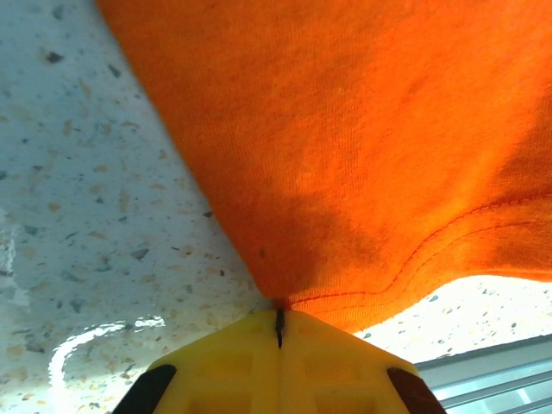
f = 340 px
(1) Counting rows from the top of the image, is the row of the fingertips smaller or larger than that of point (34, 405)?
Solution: smaller
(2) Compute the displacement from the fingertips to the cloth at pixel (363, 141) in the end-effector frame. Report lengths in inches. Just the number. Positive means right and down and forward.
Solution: (+0.7, -2.0, +0.3)
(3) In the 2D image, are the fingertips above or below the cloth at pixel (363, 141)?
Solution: below
